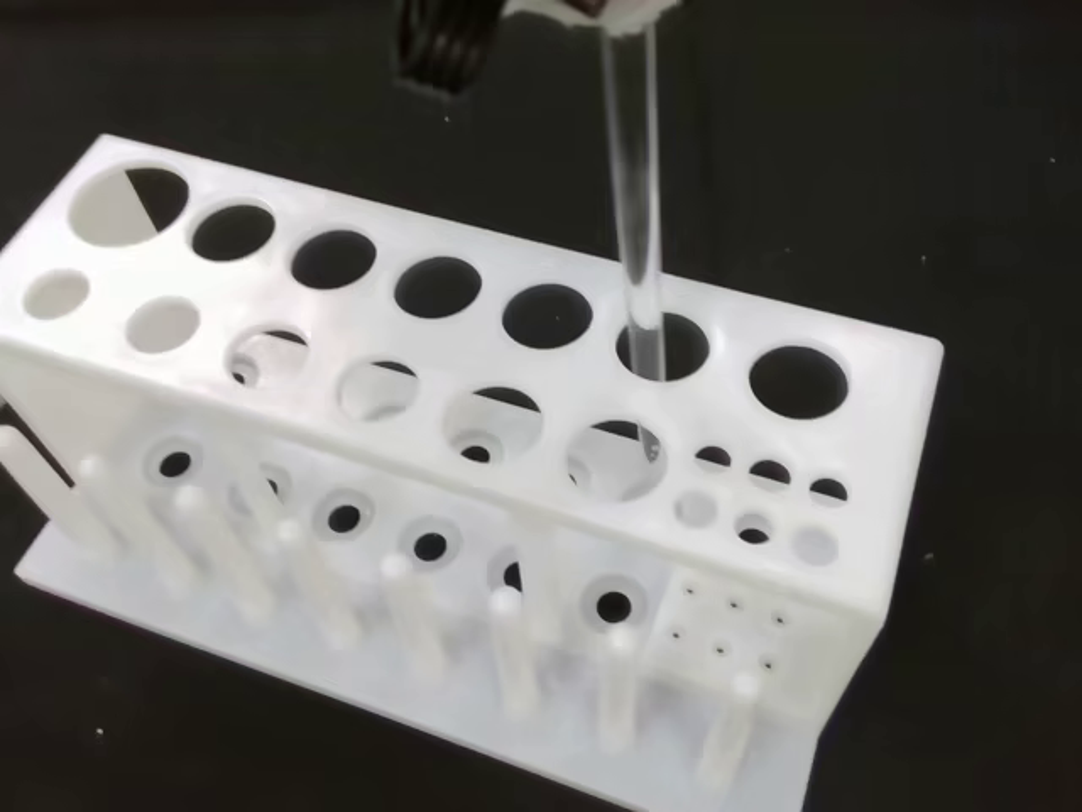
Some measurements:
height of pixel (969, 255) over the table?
0 mm
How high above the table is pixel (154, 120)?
0 mm
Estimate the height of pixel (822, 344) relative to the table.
89 mm
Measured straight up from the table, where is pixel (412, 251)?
88 mm
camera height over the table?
278 mm
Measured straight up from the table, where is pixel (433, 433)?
90 mm
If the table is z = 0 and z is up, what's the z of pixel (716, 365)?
89 mm
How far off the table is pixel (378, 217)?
88 mm
